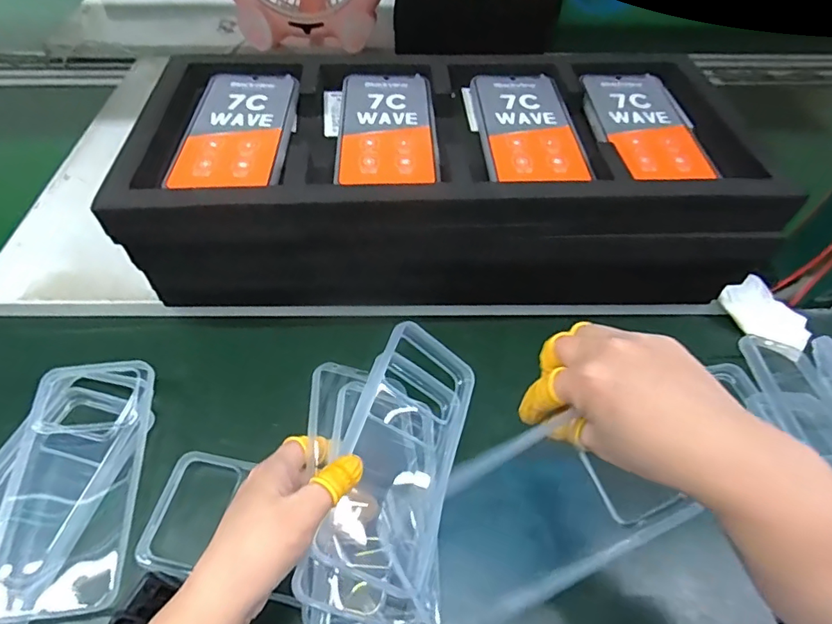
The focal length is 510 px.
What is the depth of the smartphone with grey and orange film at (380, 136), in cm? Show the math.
Edges: (386, 76), (386, 184)
Real size: about 8.9 cm
Size in pixels = 184 - 76 = 108 px
Distance = focal length * real size / size in pixels = 510 * 8.9 / 108 = 42.0 cm
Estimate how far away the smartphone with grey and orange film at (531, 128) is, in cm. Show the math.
Edges: (472, 78), (591, 179)
Real size: about 13.0 cm
Size in pixels = sqrt((591 - 472)^2 + (179 - 78)^2) = 156 px
Distance = focal length * real size / size in pixels = 510 * 13.0 / 156 = 42.5 cm
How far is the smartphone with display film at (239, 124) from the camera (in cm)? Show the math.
Edges: (164, 186), (297, 80)
Real size: about 13.7 cm
Size in pixels = sqrt((297 - 164)^2 + (186 - 80)^2) = 170 px
Distance = focal length * real size / size in pixels = 510 * 13.7 / 170 = 41.1 cm
